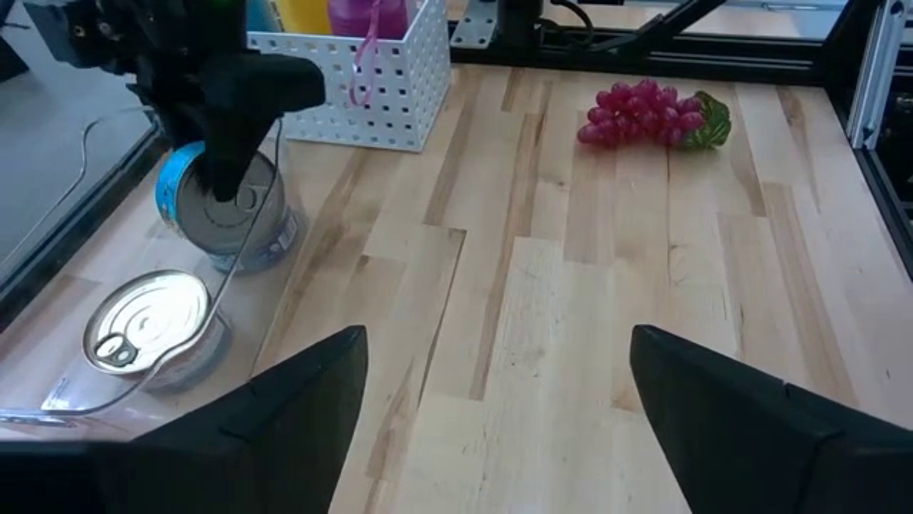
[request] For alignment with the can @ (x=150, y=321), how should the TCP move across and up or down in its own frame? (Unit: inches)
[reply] left: 9.2in / down: 3.9in
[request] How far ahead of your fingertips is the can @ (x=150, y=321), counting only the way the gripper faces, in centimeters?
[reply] 19.7cm
